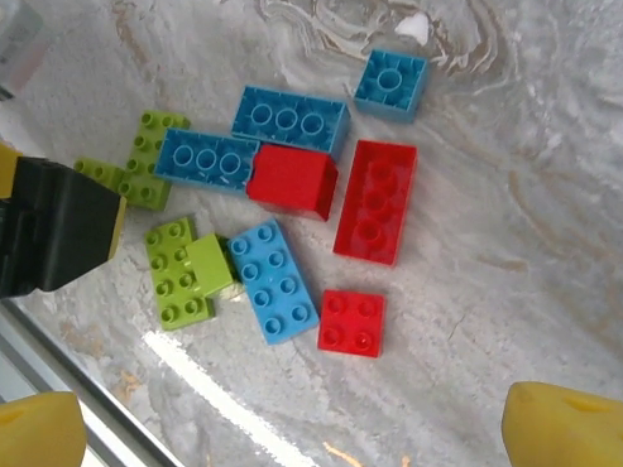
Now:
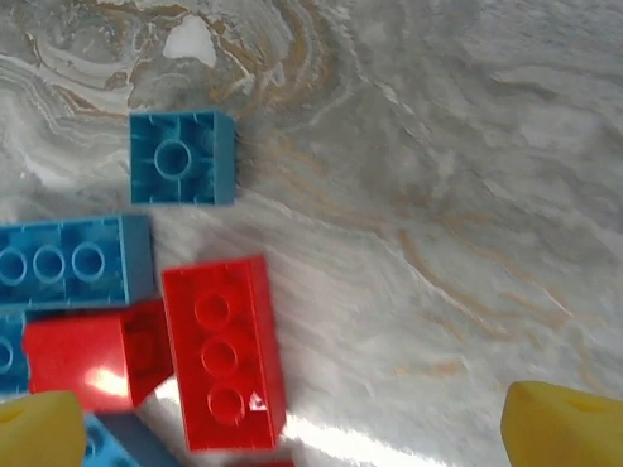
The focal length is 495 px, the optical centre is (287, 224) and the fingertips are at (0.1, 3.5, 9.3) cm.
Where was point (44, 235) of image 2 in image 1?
[290, 102]
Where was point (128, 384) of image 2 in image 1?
[313, 199]
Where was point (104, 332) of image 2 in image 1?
[312, 161]
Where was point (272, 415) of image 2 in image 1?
[394, 253]
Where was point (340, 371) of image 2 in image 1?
[441, 249]
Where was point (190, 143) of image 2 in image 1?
[403, 74]
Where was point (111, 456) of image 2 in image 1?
[278, 245]
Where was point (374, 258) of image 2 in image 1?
[488, 183]
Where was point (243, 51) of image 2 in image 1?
[446, 41]
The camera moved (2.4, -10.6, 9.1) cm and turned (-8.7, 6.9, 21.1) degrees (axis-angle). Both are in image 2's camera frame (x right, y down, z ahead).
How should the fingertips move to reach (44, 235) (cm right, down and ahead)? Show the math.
In image 1: (290, 102)
Lens distortion: small
Corrected for the turn = (290, 102) rotated by (8.7, -6.9, -21.1) degrees = (169, 37)
Disparity in y = 37 − 235 = -198 px
Pixels from centre = 37 − 224 = -187 px
Depth = (focal length × move down − pixels from centre × move ahead) ÷ disparity = (495 × (-10.6) − (-187) × 9.1) ÷ (-198) = (-5247 − (-1701.7)) ÷ (-198) = -3545.3 ÷ (-198) = 17.9 cm
Right of the camera = (x − centre x) × depth ÷ focal length = (44 − 287) × 17.9 ÷ 495 = -8.8 cm
Down from the camera = (y − centre y) × depth ÷ focal length = (235 − 224) × 17.9 ÷ 495 = 0.4 cm
Offset = (right, down, depth) − fingertips = (-8.8, 0.4, 17.9) − (0.1, 3.5, 9.3) = (-8.9, -3.1, 8.6) cm
Between the fingers? no
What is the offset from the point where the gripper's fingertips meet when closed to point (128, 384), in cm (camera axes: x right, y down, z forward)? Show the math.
In image 1: (313, 199)
Lens distortion: small
Corrected for the turn = (313, 199) rotated by (8.7, -6.9, -21.1) degrees = (230, 127)
Disparity in y = 127 − 384 = -257 px
Pixels from centre = 127 − 224 = -97 px
Depth = (focal length × move down − pixels from centre × move ahead) ÷ disparity = (495 × (-10.6) − (-97) × 9.1) ÷ (-257) = (-5247 − (-882.7)) ÷ (-257) = -4364.3 ÷ (-257) = 17.0 cm
Right of the camera = (x − centre x) × depth ÷ focal length = (128 − 287) × 17.0 ÷ 495 = -5.5 cm
Down from the camera = (y − centre y) × depth ÷ focal length = (384 − 224) × 17.0 ÷ 495 = 5.5 cm
Offset = (right, down, depth) − fingertips = (-5.5, 5.5, 17.0) − (0.1, 3.5, 9.3) = (-5.6, 2.0, 7.7) cm
Between the fingers? no
